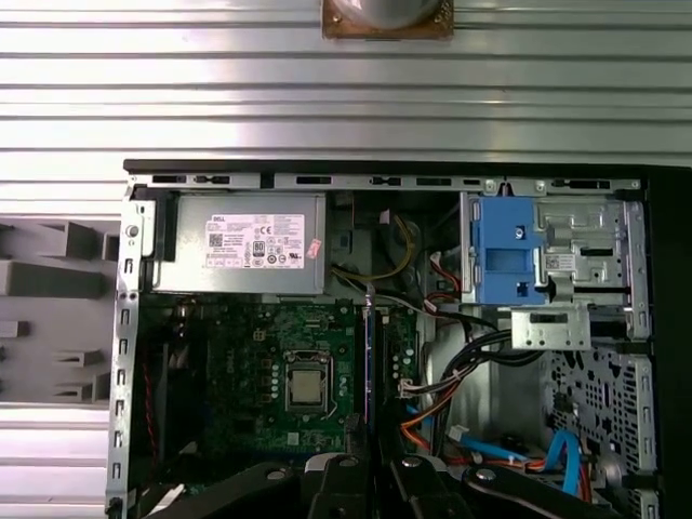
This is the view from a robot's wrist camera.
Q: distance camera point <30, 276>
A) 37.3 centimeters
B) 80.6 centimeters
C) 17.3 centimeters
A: A
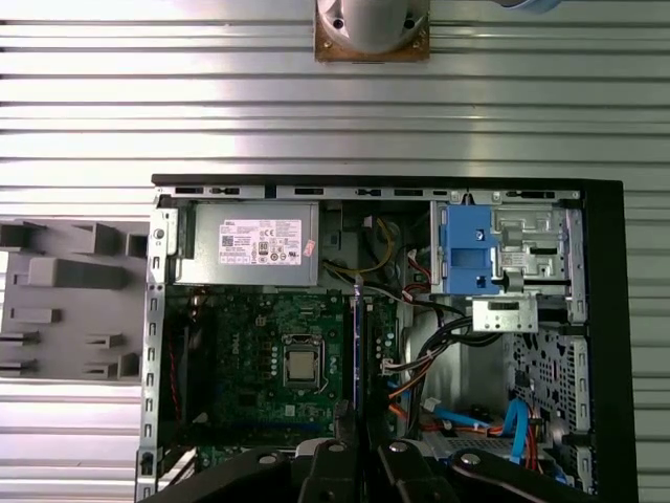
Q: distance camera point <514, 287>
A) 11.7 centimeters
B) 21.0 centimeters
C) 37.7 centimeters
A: C
